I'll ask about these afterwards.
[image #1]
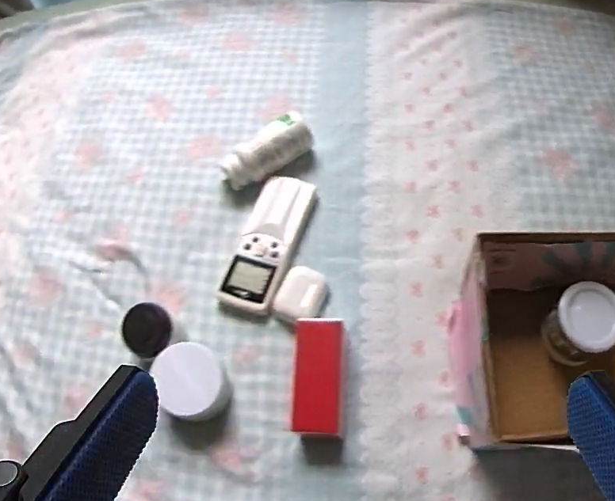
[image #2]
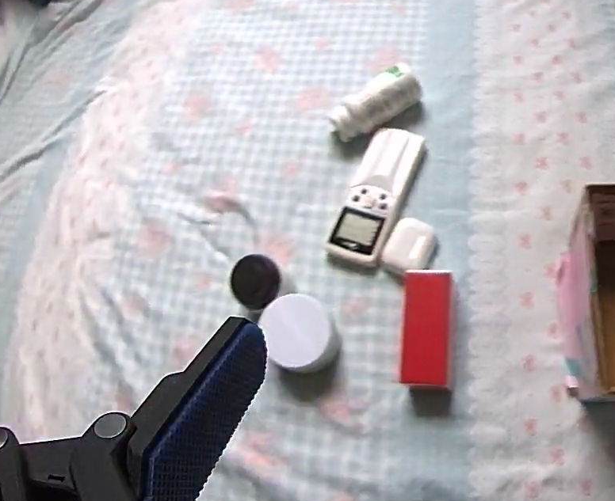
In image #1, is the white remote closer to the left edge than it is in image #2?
yes

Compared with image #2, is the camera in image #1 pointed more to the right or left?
right

